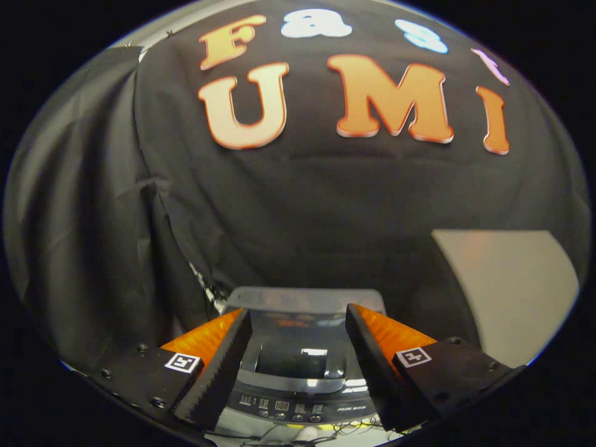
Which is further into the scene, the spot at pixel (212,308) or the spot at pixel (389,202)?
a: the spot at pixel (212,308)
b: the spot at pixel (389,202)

a

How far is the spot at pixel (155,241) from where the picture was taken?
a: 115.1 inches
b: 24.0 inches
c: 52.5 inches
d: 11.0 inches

b

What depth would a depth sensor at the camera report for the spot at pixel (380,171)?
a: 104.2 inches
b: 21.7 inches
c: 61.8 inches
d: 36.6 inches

b

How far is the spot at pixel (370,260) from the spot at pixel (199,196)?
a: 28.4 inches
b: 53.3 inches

a

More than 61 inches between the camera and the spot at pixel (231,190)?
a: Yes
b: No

b

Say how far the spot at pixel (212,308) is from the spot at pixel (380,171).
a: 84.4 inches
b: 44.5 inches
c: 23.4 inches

b

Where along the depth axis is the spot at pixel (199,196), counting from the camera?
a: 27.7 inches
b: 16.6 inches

a

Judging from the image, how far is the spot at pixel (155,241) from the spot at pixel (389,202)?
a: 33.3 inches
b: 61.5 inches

a

